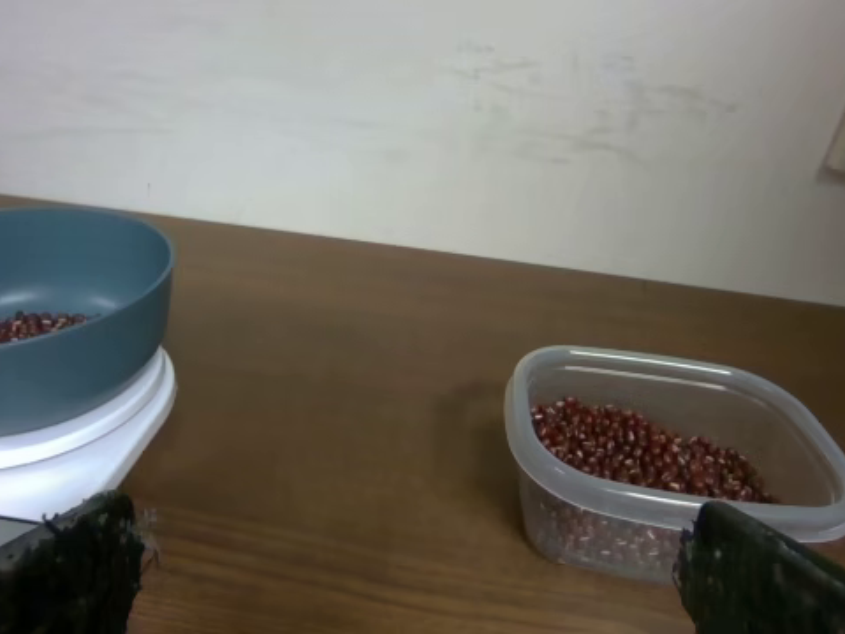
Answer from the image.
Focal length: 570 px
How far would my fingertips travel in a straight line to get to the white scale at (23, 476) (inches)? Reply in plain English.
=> The gap between the jaw tips and the white scale at (23, 476) is about 10.6 inches.
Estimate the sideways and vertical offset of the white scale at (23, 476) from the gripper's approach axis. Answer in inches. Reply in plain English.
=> The alignment correction needed for the white scale at (23, 476) in the gripper's frame is 7.7 inches left and 4.6 inches down.
